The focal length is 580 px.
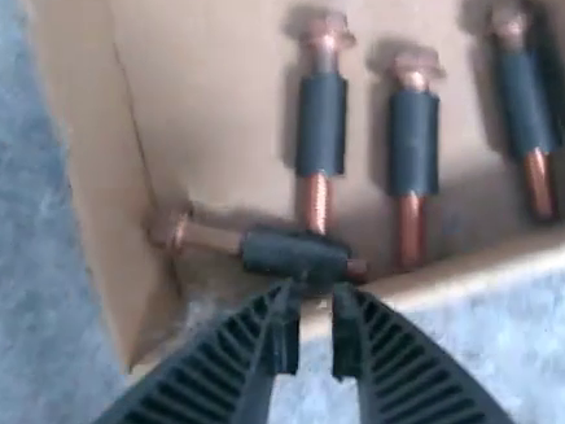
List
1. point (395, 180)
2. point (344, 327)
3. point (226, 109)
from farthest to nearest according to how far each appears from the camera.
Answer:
point (226, 109) > point (395, 180) > point (344, 327)

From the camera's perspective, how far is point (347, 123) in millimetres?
211

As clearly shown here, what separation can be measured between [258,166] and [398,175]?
0.053 m

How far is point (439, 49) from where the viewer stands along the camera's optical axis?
0.676 ft

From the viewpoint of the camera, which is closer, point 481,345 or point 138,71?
point 481,345

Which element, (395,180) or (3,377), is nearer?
(395,180)

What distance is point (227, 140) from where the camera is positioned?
221mm

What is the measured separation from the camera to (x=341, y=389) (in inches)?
8.38

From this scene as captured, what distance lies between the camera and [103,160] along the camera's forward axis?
198 millimetres

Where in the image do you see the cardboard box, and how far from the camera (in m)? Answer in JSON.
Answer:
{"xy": [60, 110], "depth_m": 0.184}

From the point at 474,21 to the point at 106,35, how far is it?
0.449 feet

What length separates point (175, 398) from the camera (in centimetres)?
9.5

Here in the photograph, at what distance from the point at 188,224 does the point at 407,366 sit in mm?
128

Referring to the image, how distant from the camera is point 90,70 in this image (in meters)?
0.207

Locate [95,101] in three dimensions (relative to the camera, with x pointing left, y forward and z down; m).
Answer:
(0.063, 0.204, -0.037)

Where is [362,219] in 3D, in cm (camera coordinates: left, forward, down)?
(-2.9, 21.0, 0.3)

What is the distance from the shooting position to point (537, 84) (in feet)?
0.613

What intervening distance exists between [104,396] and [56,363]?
0.072 feet
